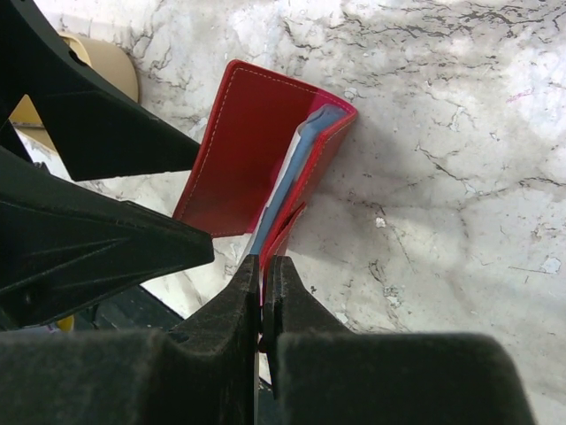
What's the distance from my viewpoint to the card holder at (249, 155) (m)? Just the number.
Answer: 0.202
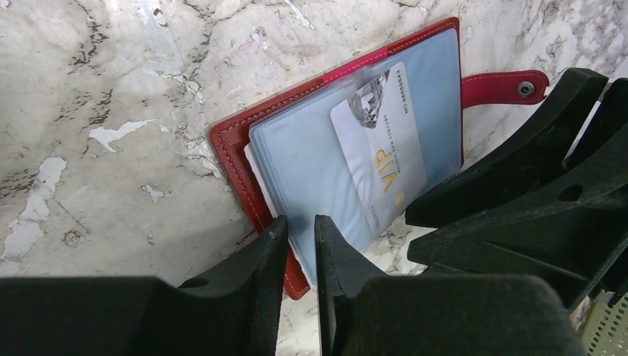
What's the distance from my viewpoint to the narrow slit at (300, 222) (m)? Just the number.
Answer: 0.157
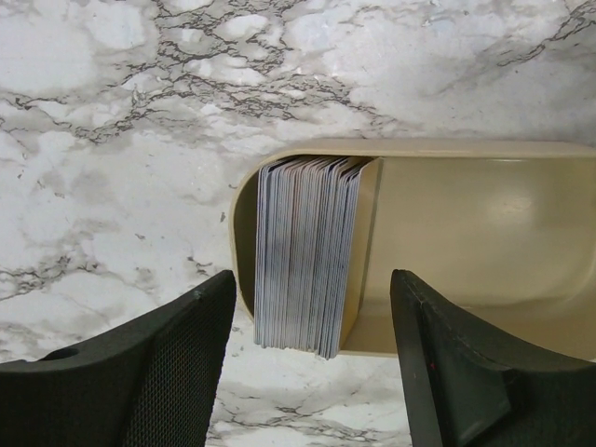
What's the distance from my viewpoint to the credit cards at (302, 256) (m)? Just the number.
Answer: 0.167
